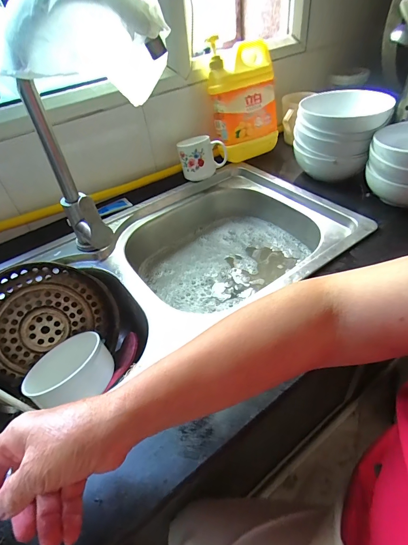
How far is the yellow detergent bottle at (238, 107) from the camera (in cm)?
70.0
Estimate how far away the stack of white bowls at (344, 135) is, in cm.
62.6
